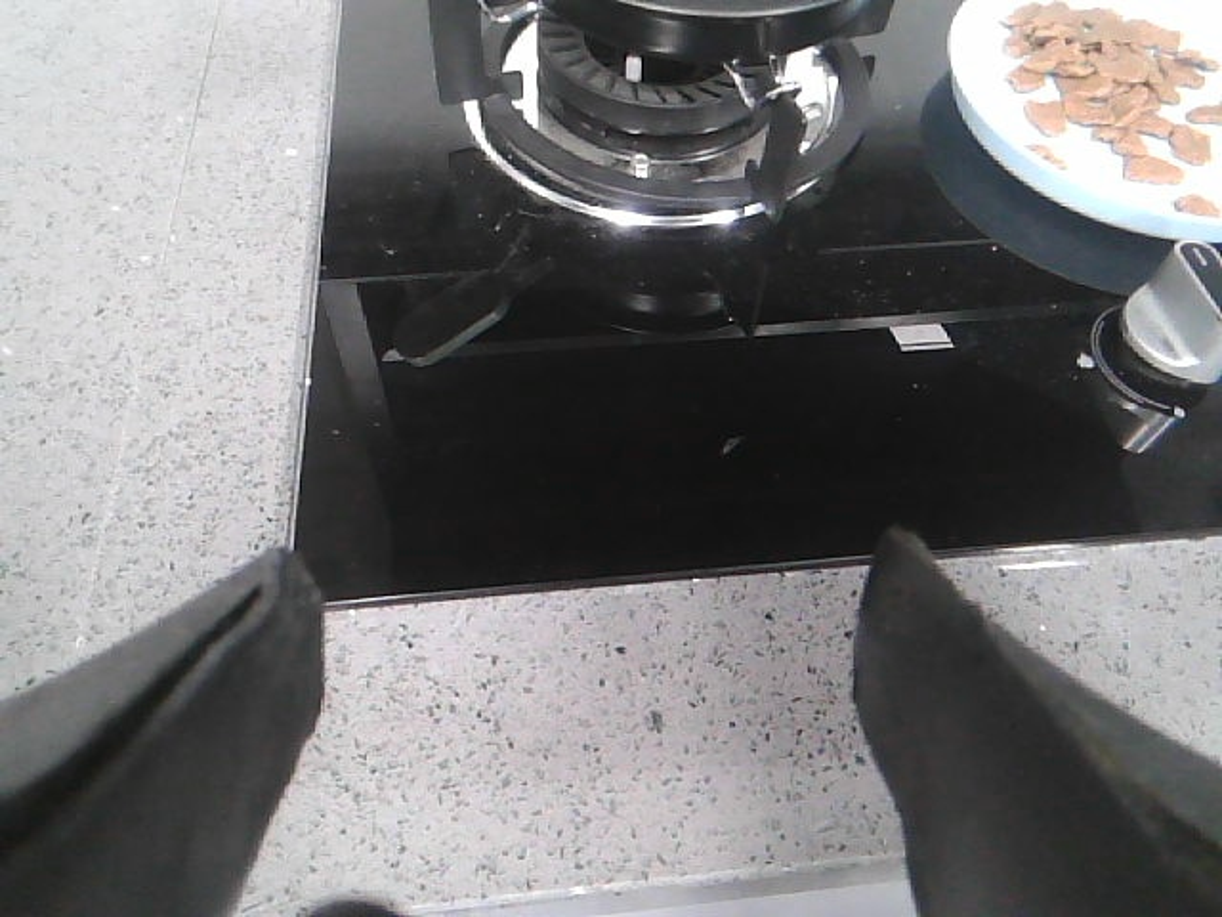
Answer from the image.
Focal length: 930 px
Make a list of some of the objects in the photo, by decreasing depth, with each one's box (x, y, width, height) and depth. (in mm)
1. brown flake: [1130, 19, 52, 34]; 454 mm
2. brown flake: [1159, 57, 46, 31]; 439 mm
3. brown flake: [1023, 40, 56, 35]; 429 mm
4. brown flake: [1008, 67, 38, 27]; 428 mm
5. brown flake: [1088, 46, 63, 38]; 428 mm
6. brown flake: [1054, 73, 61, 26]; 420 mm
7. brown flake: [1064, 96, 51, 30]; 418 mm
8. brown flake: [1109, 86, 42, 42]; 417 mm
9. brown flake: [1023, 101, 44, 37]; 415 mm
10. brown flake: [1132, 111, 42, 28]; 415 mm
11. brown flake: [1169, 124, 43, 42]; 407 mm
12. brown flake: [1111, 130, 38, 27]; 407 mm
13. brown flake: [1125, 157, 59, 28]; 398 mm
14. white plate: [949, 0, 273, 243]; 366 mm
15. black gas stove: [296, 0, 926, 602]; 362 mm

